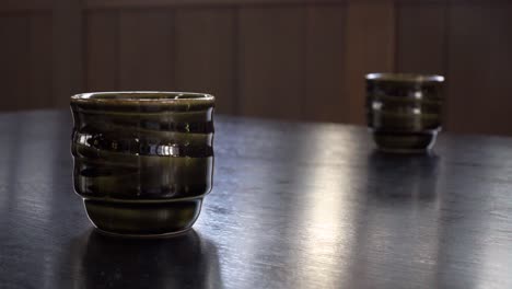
The Euclidean distance from the spot at x=184, y=105 to the cup in foreground near x=142, y=159 measures four centimetres.
The camera sees the cup rim near x=142, y=97 at a depth of eighty-two centimetres.
Taking depth into account, the spot at x=377, y=118 and the cup rim near x=142, y=97 are forty-three centimetres apart.
Looking through the camera, the cup in foreground near x=142, y=159 is about seventy-four centimetres away.
The distance between the camera and the cup in background near x=404, y=111 comes out to one hundred twenty centimetres.
